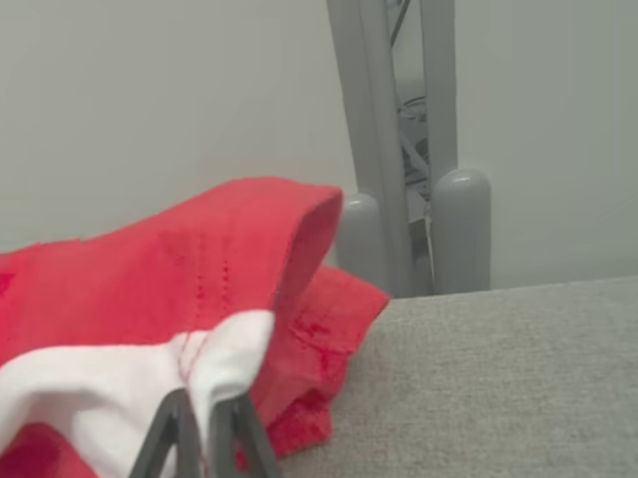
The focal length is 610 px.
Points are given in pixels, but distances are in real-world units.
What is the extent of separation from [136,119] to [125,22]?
6.1 centimetres

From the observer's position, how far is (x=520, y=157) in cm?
44.5

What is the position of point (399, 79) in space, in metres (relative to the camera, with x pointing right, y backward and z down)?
(0.046, -0.418, -0.098)

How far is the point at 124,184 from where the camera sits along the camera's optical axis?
448mm

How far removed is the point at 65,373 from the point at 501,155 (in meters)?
0.377

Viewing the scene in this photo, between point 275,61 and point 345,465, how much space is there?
0.310 metres

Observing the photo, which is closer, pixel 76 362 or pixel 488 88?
pixel 76 362

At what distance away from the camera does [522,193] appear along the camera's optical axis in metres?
0.459

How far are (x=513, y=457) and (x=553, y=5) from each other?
0.323m

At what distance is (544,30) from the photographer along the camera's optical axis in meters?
0.402

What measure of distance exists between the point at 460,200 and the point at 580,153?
7.8cm

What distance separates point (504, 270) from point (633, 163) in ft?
0.345

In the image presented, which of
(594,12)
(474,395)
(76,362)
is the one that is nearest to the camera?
(76,362)

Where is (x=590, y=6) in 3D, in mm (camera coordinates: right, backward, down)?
(146, -394, -125)

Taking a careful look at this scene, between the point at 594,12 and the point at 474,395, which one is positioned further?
the point at 594,12

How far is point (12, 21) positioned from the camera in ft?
1.279

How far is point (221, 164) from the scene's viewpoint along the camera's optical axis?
0.439 m

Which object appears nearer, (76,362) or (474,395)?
(76,362)

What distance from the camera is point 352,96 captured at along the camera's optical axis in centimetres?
41.3

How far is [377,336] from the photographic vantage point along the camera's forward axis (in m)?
0.189

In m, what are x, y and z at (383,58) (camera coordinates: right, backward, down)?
(0.036, -0.409, -0.108)

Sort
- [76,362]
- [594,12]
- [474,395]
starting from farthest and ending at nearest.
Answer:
[594,12]
[474,395]
[76,362]

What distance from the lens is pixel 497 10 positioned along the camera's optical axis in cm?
39.8
